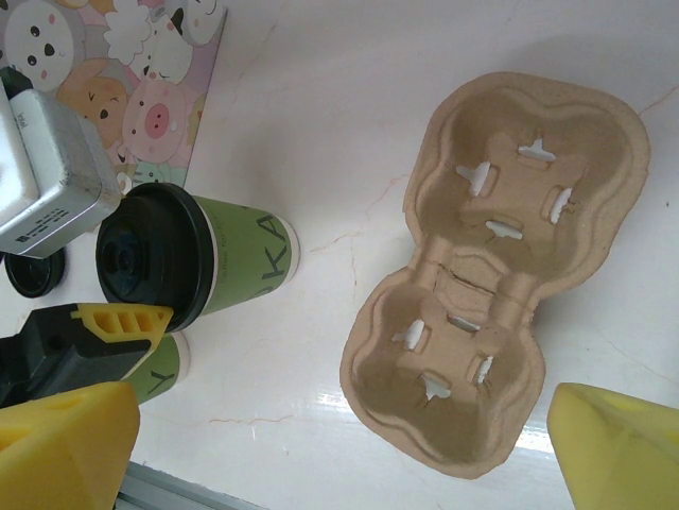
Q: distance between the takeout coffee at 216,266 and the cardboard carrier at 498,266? 15.2 centimeters
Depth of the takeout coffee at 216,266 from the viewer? 23.4 centimeters
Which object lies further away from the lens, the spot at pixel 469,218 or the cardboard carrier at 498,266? the spot at pixel 469,218
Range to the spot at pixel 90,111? 29.1 centimeters
